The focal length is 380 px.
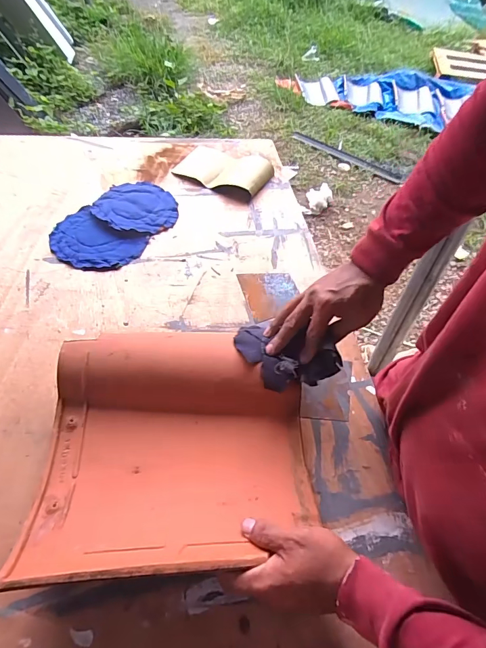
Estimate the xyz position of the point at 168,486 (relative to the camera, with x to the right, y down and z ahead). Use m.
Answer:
(-0.087, 0.189, 0.440)

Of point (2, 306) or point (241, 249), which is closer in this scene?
point (2, 306)

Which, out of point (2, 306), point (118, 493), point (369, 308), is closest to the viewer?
point (118, 493)

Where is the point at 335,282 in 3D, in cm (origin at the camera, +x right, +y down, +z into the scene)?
(11.6, -5.4, 48.3)

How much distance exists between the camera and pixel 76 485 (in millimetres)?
430

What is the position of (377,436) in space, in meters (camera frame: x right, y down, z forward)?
(0.186, 0.155, 0.535)

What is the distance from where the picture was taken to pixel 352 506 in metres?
0.475

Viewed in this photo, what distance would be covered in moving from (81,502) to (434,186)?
0.522 metres

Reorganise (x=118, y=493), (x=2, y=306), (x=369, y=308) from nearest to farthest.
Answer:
(x=118, y=493) → (x=369, y=308) → (x=2, y=306)

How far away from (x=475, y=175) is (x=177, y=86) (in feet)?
8.404

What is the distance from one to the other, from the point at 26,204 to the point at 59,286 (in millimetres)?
227

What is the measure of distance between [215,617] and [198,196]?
2.325 feet

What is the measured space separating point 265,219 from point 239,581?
621mm

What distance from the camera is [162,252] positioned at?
0.693 m

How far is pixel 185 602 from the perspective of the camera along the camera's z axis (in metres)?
0.402

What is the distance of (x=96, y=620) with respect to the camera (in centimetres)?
38.5

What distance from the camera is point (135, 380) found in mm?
483

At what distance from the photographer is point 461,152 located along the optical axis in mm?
392

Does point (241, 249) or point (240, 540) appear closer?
point (240, 540)

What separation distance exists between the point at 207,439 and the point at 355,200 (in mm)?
1922

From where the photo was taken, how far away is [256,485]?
0.457 meters

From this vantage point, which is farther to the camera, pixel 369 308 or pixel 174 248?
pixel 174 248

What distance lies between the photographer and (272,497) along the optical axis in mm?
448
